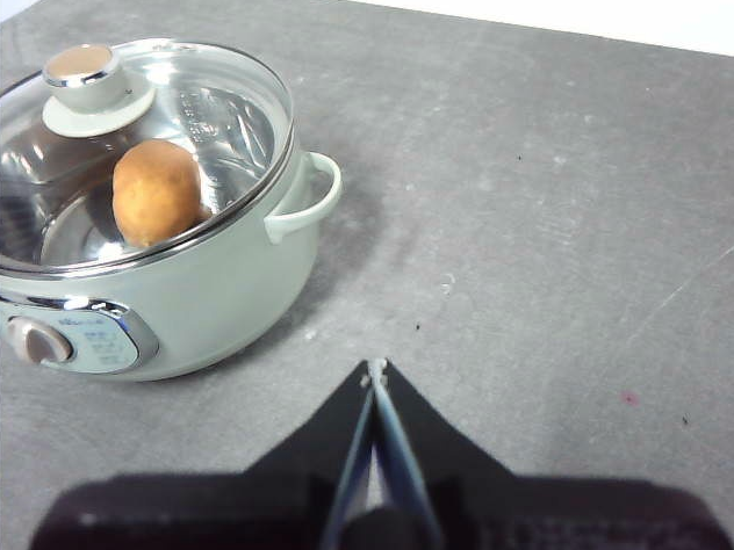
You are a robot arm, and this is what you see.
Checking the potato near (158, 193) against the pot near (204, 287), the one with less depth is the pot.
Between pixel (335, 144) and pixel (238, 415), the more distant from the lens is pixel (335, 144).
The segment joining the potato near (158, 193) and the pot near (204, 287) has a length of ninety-eight millimetres.
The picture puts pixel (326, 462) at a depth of eighty-two millimetres.
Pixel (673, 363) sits three hundred eighty-four millimetres from the camera.
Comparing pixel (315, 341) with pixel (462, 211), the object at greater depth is pixel (462, 211).
